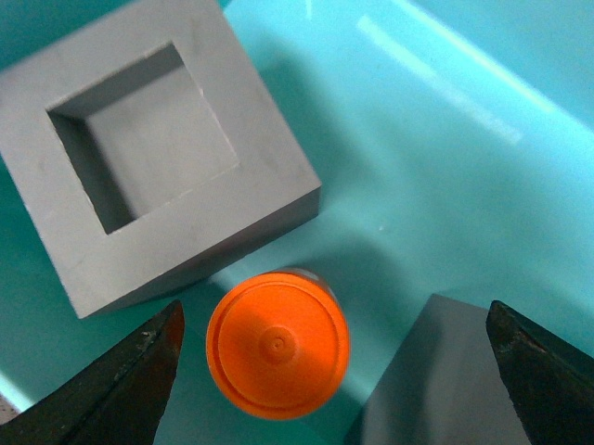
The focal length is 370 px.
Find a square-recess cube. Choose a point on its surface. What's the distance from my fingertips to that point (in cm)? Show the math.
Where the fingertips would meet: pixel (326, 309), depth ≈ 10.0 cm
Square-recess cube: pixel (158, 164), depth ≈ 13.6 cm
Forward = object depth - fingertip depth = 13.6 - 10.0 = 3.6 cm
Right of the fingertips ≈ -5.9 cm
Down from the fingertips ≈ -4.6 cm
Total distance = √(forward² + right² + down²) = √(3.6² + (-5.9)² + (-4.6)²) = 8.3 cm
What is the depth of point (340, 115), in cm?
20.4
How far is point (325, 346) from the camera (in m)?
0.115
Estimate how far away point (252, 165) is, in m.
0.121
